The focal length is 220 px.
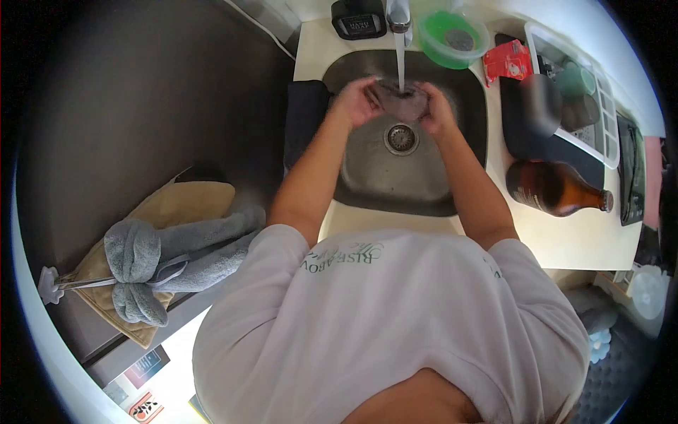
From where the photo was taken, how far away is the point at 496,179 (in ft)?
1.230

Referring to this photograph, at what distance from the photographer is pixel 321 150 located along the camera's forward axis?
33.6 centimetres

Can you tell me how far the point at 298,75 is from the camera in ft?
1.402

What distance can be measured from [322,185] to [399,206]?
0.279 metres

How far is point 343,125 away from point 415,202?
11.28 inches

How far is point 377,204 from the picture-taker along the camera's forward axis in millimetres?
568

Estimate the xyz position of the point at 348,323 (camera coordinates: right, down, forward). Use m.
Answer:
(0.003, 0.083, 0.162)

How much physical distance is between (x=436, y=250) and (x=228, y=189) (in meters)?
0.294

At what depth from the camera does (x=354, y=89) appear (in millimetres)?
362

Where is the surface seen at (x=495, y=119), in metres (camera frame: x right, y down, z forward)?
(0.322, -0.214, 0.342)

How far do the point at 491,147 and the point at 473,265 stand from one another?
0.323m

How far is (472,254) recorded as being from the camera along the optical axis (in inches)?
7.80

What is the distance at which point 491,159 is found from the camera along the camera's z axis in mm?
370

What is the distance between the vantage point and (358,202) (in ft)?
1.906

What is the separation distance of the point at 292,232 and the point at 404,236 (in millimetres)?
139

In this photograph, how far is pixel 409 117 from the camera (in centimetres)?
40.1

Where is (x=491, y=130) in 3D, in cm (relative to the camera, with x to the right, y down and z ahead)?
(31.2, -19.1, 35.4)

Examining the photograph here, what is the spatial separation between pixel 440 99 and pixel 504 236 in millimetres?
272
